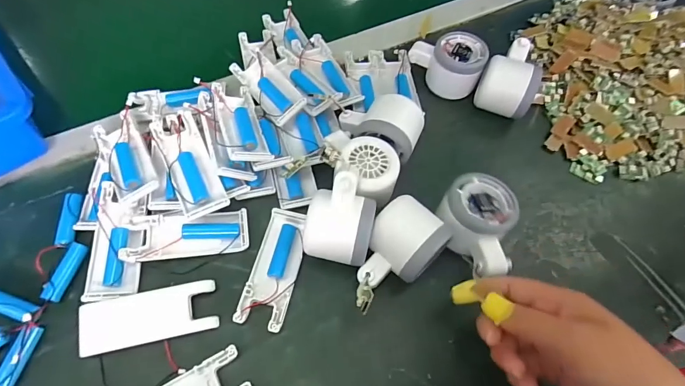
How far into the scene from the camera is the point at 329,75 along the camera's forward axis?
17.02 inches

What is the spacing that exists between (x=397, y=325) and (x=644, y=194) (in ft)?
0.97

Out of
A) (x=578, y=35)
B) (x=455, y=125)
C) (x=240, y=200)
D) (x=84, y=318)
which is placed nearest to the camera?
(x=84, y=318)

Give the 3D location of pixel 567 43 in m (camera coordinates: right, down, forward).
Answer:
(0.284, -0.188, 0.488)

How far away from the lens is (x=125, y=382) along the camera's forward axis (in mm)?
289

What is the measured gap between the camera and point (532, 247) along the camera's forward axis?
36.9 centimetres

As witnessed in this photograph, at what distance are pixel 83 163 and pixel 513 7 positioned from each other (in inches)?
22.78

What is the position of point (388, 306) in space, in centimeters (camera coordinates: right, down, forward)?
(3.9, 9.7, 33.0)

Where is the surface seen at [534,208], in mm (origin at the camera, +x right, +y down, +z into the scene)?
(190, 15, 386)

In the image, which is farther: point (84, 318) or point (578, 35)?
point (578, 35)

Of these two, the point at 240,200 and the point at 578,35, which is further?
the point at 578,35

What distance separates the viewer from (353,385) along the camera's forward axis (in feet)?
0.99

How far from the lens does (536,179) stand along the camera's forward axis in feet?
1.34

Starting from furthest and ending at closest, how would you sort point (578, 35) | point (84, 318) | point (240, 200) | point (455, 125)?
point (578, 35) → point (455, 125) → point (240, 200) → point (84, 318)

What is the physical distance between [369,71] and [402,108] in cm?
10.1

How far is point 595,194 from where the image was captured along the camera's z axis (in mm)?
398

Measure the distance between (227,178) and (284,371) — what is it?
172mm

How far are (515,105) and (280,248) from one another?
0.29 meters

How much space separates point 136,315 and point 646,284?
1.451 ft

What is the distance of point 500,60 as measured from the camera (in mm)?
414

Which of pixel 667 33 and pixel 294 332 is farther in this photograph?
pixel 667 33

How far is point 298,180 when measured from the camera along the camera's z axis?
37.5cm

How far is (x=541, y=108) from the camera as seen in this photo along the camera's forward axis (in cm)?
45.3
